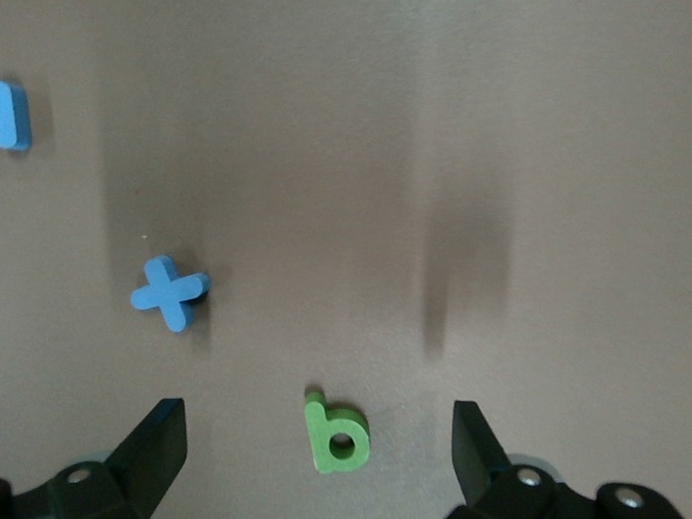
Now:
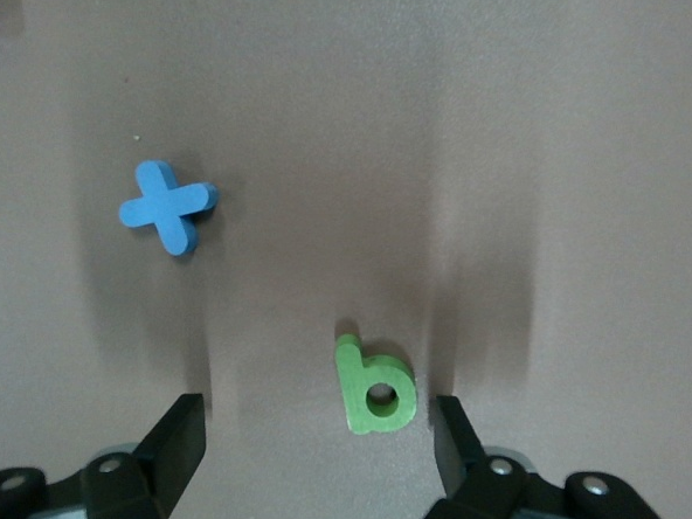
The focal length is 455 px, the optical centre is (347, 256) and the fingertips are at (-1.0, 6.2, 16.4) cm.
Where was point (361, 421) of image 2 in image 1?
[325, 462]
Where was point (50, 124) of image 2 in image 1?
[75, 226]
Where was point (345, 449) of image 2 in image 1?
[313, 484]
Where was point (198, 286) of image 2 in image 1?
[193, 357]
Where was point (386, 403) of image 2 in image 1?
[345, 449]
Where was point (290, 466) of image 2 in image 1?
[268, 497]
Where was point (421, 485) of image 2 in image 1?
[376, 513]
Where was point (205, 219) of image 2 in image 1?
[199, 302]
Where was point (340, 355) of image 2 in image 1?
[308, 411]
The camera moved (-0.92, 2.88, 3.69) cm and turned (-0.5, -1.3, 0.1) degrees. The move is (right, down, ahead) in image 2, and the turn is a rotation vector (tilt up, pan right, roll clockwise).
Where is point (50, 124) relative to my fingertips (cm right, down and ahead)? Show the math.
Match in image 1: (75, 226)
Lens distortion: small
Corrected for the turn = (75, 226) rotated by (0.5, 1.3, -0.1) degrees = (89, 223)
Parallax in y = 223 - 124 = 99 px
Pixels from centre = 223 - 256 = -33 px
Depth = (focal length * move down - pixels from centre * move ahead) / parallax = (455 * 2.88 - (-33) * 3.69) / 99 = (1310.4 - (-121.77)) / 99 = 1432.17 / 99 = 14.5 cm
Right of the camera = (x - centre x) * depth / focal length = (50 - 347) * 14.5 / 455 = -9.5 cm
Down from the camera = (y - centre y) * depth / focal length = (124 - 256) * 14.5 / 455 = -4.2 cm
Offset = (right, down, depth) - fingertips = (-9.5, -4.2, 14.5) - (-1.0, 6.2, 16.4) = (-8.5, -10.4, -1.9) cm
Between the fingers? no
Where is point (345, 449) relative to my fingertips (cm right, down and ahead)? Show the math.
Match in image 1: (313, 484)
Lens distortion: small
Corrected for the turn = (313, 484) rotated by (0.5, 1.3, -0.1) degrees = (324, 479)
Parallax in y = 479 - 449 = 30 px
Pixels from centre = 479 - 256 = 223 px
Depth = (focal length * move down - pixels from centre * move ahead) / parallax = (455 * 2.88 - 223 * 3.69) / 30 = (1310.4 - 822.87) / 30 = 487.53 / 30 = 16.3 cm
Right of the camera = (x - centre x) * depth / focal length = (345 - 347) * 16.3 / 455 = -0.1 cm
Down from the camera = (y - centre y) * depth / focal length = (449 - 256) * 16.3 / 455 = 6.9 cm
Offset = (right, down, depth) - fingertips = (-0.1, 6.9, 16.3) - (-1.0, 6.2, 16.4) = (0.9, 0.7, -0.1) cm
Between the fingers? yes
